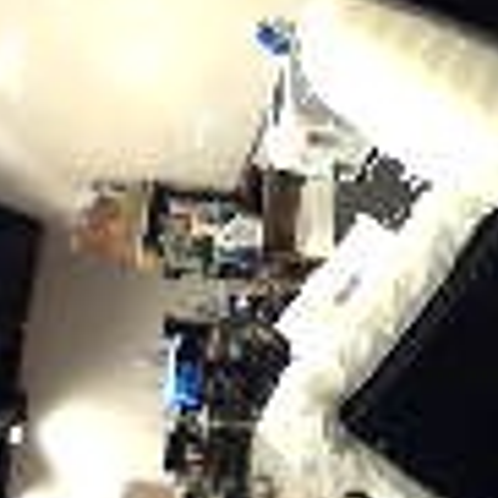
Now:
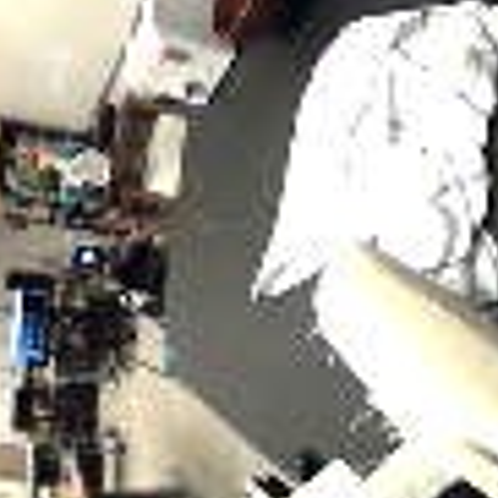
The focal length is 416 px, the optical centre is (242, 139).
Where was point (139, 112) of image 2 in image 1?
[286, 176]
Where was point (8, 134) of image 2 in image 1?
[160, 197]
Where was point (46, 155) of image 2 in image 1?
[199, 220]
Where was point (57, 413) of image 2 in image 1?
[208, 457]
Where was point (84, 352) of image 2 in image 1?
[239, 401]
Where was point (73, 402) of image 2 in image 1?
[225, 446]
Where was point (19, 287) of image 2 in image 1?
[174, 336]
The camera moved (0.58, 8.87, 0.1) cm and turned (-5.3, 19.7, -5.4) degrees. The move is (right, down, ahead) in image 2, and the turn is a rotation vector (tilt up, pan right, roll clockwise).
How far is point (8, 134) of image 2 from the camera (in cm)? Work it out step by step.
In image 1: (160, 197)
Lens distortion: too large to triangulate
Depth by eye ≈ 232.0 cm
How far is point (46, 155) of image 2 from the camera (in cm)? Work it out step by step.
In image 1: (199, 220)
Lens distortion: too large to triangulate
Depth by eye ≈ 154.0 cm
